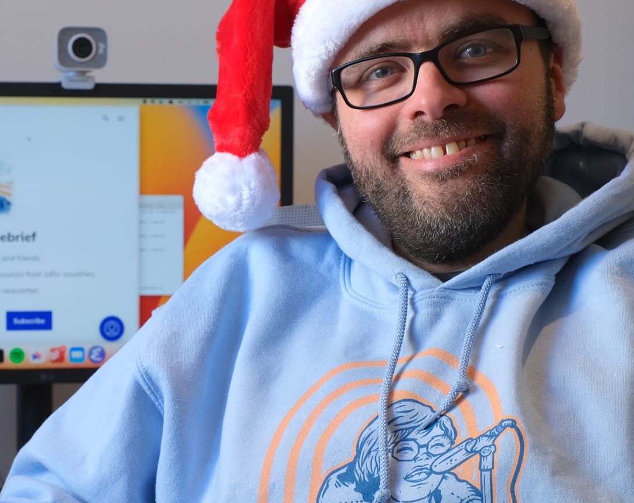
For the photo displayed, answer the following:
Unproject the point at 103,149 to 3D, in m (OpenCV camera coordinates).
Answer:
(-0.30, -0.14, 1.55)

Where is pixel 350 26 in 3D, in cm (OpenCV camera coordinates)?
(3, -22, 111)

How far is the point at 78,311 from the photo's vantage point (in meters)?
1.53

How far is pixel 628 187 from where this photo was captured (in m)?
1.04

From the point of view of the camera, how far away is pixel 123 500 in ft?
3.41

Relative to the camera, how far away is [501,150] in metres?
1.10

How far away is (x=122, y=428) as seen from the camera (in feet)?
3.44

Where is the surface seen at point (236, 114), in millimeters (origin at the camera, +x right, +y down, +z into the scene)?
(-82, -138, 1149)

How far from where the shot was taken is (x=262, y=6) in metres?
1.14

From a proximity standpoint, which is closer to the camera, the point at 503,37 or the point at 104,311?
the point at 503,37

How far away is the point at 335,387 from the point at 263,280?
149 millimetres

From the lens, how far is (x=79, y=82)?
5.06 feet

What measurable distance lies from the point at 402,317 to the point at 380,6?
30 cm

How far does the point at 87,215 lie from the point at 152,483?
573 millimetres

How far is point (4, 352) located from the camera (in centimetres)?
151

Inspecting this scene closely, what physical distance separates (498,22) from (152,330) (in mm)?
448

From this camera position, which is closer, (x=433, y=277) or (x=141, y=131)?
(x=433, y=277)

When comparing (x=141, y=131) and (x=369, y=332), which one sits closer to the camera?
(x=369, y=332)

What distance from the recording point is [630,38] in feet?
6.07

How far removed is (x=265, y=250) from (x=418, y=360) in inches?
8.4

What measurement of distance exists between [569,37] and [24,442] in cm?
93
